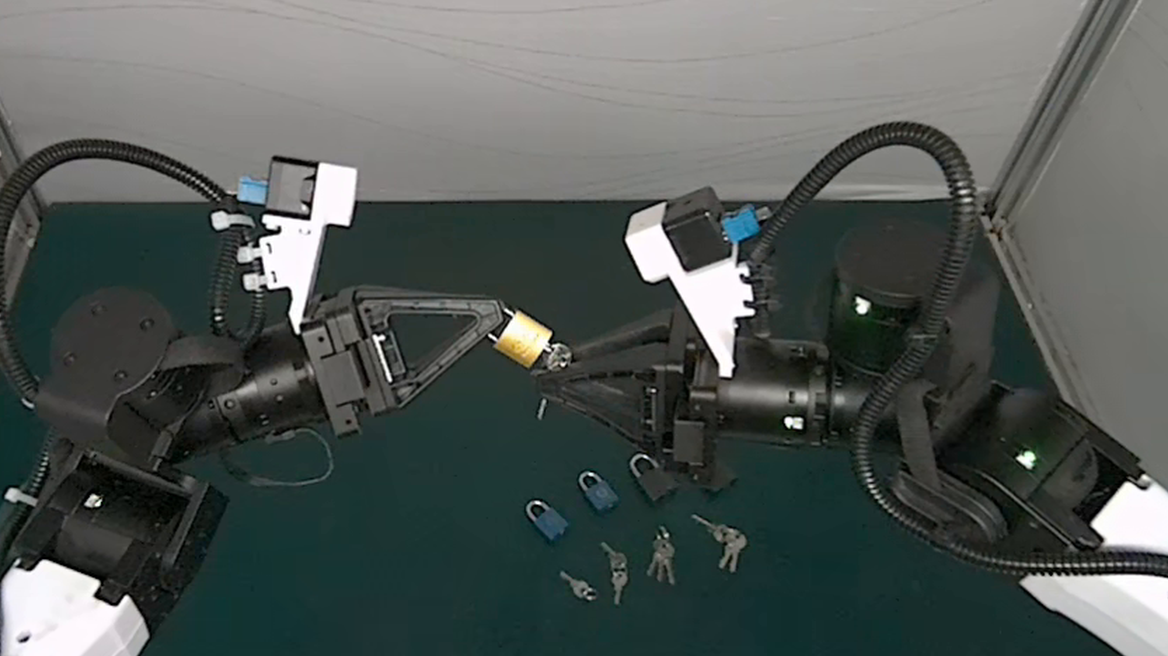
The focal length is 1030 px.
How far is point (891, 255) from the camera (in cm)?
48.5
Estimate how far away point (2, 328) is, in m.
0.451
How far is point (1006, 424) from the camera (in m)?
0.494
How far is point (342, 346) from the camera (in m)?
0.517
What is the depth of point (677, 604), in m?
0.935
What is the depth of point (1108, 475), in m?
0.474
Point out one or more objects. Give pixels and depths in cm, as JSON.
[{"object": "black padlock with keys", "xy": [658, 484], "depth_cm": 100.0}]
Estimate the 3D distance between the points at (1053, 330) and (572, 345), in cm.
85.9
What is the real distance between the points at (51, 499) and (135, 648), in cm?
9.1
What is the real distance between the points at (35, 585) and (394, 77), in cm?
75.2
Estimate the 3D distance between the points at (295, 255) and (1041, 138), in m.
0.988
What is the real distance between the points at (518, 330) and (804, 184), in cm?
17.5
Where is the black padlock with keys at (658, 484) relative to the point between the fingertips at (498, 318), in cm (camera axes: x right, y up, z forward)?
16.3, -16.9, 43.0
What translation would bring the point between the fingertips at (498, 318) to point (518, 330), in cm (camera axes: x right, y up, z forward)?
1.1, -0.6, 0.1
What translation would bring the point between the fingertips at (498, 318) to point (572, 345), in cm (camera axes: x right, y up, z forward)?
4.2, -1.5, 1.0
